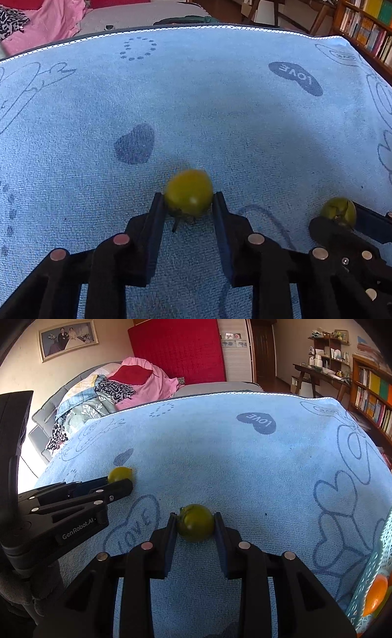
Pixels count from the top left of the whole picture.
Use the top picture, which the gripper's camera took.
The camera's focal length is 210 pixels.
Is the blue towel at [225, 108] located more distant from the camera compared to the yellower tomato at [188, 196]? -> yep
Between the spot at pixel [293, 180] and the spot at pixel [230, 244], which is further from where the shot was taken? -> the spot at pixel [293, 180]
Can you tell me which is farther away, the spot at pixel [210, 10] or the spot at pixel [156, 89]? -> the spot at pixel [210, 10]
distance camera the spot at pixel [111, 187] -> 134 millimetres
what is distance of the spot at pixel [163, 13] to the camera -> 1387 millimetres
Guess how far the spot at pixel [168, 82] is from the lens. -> 206 millimetres
